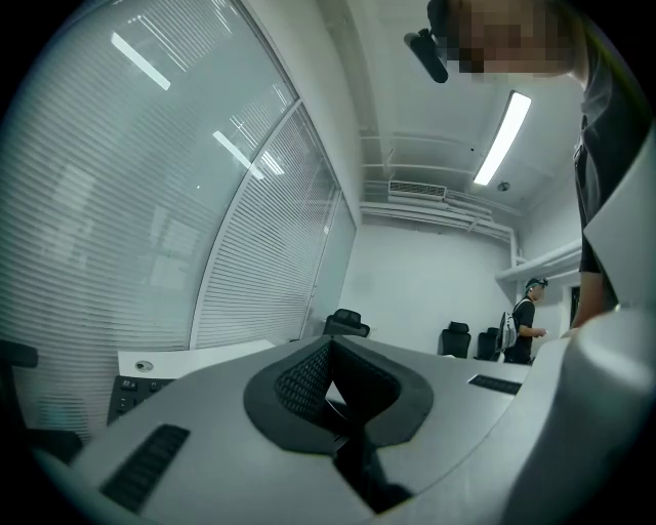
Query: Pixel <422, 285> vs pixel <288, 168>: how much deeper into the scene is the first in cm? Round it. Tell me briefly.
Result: 132 cm.
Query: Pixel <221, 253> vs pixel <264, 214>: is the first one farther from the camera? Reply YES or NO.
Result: NO
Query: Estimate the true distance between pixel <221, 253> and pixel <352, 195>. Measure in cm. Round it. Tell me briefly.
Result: Straight line: 181 cm.
